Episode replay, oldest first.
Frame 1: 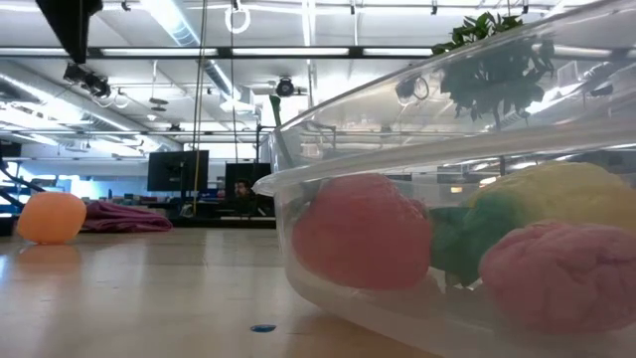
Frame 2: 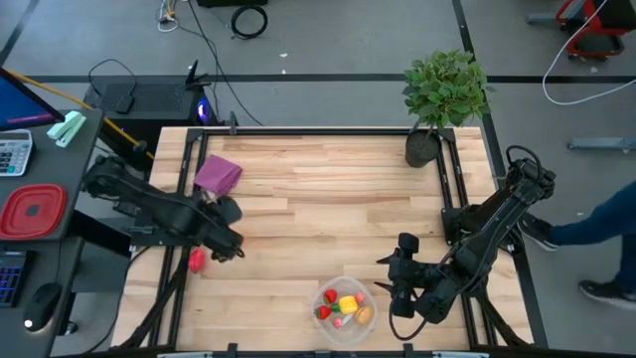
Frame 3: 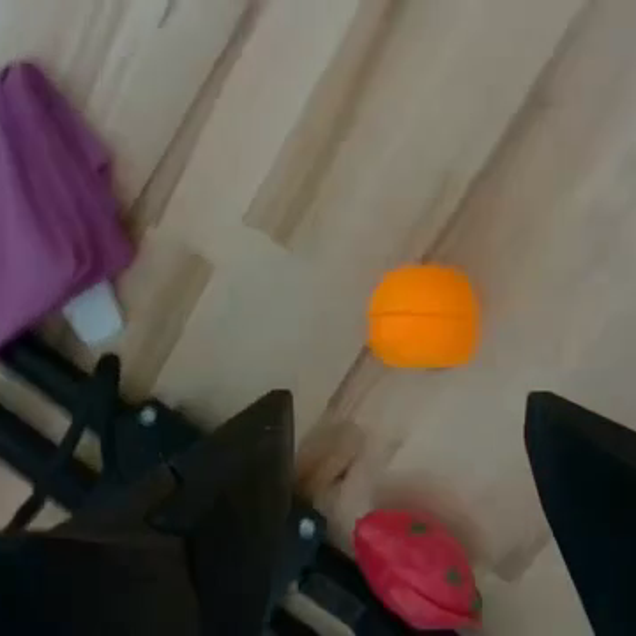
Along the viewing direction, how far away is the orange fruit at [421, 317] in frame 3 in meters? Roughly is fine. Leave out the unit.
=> 0.25
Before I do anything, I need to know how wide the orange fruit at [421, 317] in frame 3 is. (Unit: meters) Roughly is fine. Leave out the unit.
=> 0.05
